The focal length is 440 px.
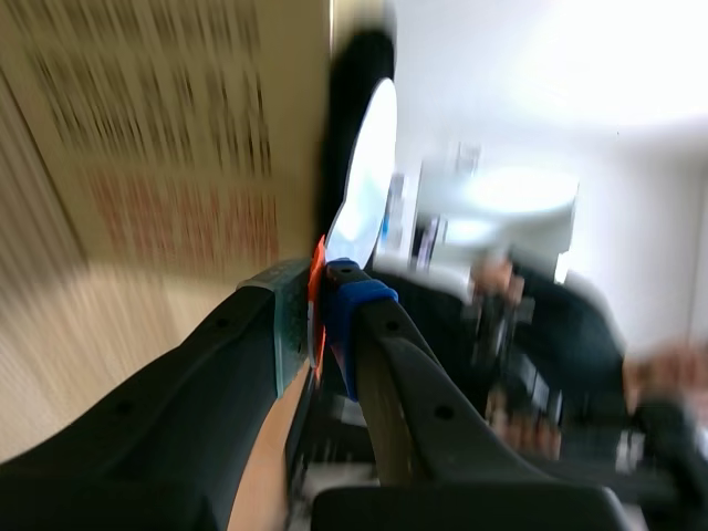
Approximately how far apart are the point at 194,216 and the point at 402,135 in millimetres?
2488

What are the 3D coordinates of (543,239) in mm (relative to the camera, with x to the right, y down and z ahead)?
(1137, -146, 2677)

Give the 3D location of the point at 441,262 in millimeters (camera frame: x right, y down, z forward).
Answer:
(541, -1, 2884)

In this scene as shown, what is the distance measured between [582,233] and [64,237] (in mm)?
2583

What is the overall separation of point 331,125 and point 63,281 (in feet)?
0.42

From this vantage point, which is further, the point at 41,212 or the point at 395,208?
the point at 395,208

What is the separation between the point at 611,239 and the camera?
7.700ft

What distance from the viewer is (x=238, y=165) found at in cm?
13.4

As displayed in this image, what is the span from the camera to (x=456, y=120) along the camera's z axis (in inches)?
89.33

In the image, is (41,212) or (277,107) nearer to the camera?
(277,107)

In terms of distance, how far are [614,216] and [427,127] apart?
1.14 meters

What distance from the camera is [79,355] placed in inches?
7.22

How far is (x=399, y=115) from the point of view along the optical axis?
232.6cm

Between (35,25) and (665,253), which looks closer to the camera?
(35,25)

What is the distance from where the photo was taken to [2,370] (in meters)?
0.15

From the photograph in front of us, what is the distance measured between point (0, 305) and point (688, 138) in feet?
8.36

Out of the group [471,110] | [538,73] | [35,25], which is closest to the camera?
[35,25]

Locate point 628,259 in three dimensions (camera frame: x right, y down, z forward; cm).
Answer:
(146.1, -1.9, 233.1)

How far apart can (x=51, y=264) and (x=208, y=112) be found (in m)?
0.09

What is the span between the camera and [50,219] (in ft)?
0.52

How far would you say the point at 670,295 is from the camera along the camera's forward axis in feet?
7.54

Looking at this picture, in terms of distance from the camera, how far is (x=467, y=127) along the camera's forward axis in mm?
2332

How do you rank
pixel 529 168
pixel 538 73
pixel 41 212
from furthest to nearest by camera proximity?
pixel 529 168, pixel 538 73, pixel 41 212
